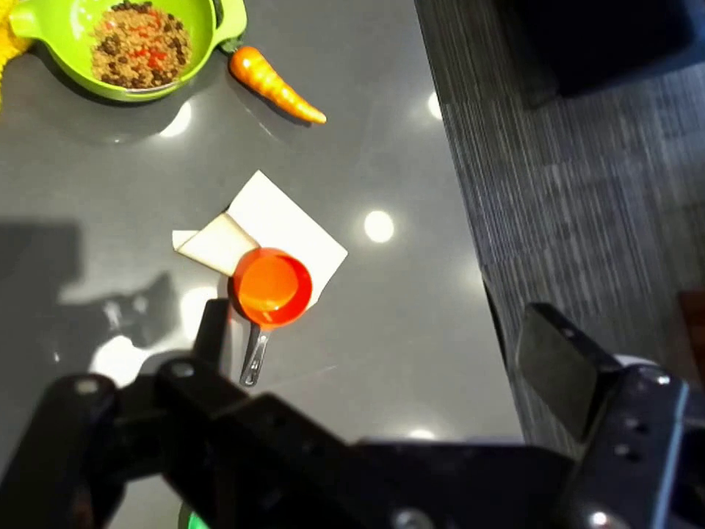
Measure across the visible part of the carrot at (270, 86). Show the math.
Physical size ~ 12.2 cm
Edge pixels: (235, 52), (304, 120)
Size in pixels = sqrt((304 - 235)**2 + (120 - 52)**2) = 97 px
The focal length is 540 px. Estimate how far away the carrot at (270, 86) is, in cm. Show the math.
Depth = focal length * physical size / size in pixels = 540 * 12.2 / 97 = 67.9 cm
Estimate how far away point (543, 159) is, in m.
2.205
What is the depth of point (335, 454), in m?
0.084
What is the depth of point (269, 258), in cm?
65.8
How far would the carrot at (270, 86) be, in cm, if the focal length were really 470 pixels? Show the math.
Depth = focal length * physical size / size in pixels = 470 * 12.2 / 97 = 59.1 cm
